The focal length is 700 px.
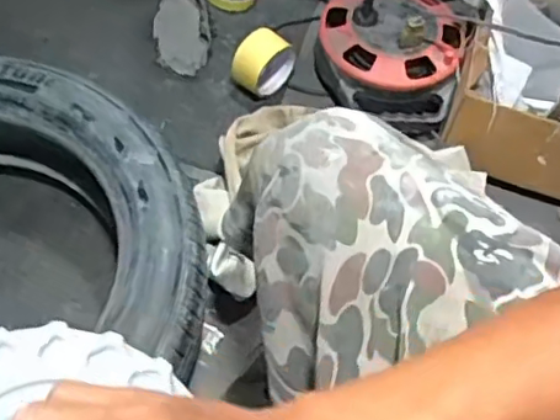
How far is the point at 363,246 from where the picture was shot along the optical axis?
0.433 m

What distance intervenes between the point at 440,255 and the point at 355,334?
74mm

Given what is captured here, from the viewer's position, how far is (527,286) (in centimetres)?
43.0

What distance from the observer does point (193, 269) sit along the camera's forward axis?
68.7cm

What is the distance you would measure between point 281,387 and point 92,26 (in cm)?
69.7

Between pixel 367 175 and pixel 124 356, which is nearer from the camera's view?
pixel 124 356

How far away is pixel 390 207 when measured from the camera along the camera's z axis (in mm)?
434

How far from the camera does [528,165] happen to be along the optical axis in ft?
2.919

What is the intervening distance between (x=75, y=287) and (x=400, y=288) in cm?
49.0

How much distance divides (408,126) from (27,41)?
0.559 metres

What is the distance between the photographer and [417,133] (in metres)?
0.950

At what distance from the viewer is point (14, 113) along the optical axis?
769 millimetres

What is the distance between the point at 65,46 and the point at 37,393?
2.503 ft

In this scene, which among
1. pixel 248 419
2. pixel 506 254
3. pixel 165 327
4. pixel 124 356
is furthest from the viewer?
pixel 165 327

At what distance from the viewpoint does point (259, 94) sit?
99.3cm

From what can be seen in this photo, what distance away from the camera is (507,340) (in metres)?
0.350

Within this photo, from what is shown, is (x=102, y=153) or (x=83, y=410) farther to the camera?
(x=102, y=153)

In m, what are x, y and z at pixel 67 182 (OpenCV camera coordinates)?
(-0.262, -0.033, 0.853)

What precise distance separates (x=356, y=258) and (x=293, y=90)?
625 millimetres

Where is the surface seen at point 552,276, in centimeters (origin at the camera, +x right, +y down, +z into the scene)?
(17.3, 4.2, 45.3)

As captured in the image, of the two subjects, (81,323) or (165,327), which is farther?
(81,323)

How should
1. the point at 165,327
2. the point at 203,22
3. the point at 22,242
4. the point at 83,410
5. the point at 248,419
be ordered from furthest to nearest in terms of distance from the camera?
the point at 203,22 > the point at 22,242 > the point at 165,327 > the point at 248,419 > the point at 83,410

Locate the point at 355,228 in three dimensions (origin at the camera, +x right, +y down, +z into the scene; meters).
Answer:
(0.046, 0.011, 0.436)
